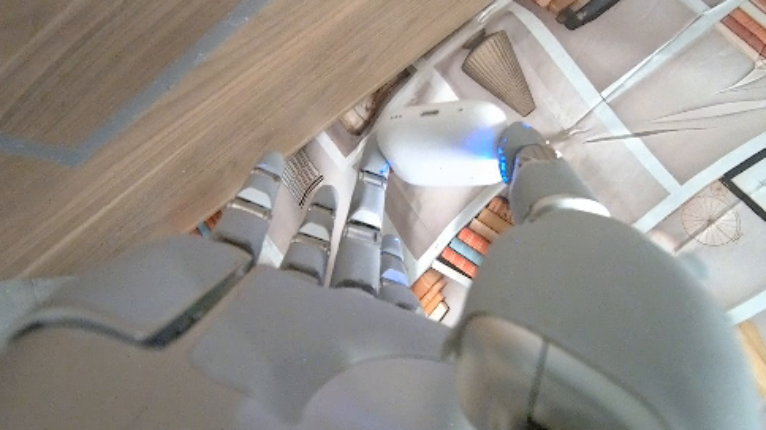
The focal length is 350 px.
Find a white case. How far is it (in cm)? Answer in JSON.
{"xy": [442, 143], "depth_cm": 14.3}
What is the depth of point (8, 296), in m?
0.440
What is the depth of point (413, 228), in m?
0.526
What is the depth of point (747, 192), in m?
0.445
